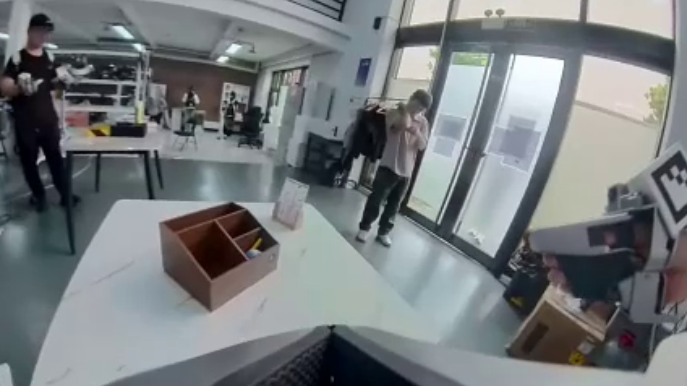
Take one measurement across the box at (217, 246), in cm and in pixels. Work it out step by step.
Real size ≈ 22.4 cm
Opposite edges: (170, 277), (258, 220)
Apparent size = √((258 - 170)² + (277 - 220)²) = 105 px
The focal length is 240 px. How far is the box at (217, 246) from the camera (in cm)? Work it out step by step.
Distance = focal length × real size / apparent size = 240 × 22.4 / 105 = 51.2 cm
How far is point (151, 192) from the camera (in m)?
1.449
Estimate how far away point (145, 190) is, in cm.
232.4
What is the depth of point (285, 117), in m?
4.929
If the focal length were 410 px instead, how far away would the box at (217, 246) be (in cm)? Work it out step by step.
Distance = focal length × real size / apparent size = 410 × 22.4 / 105 = 87.5 cm
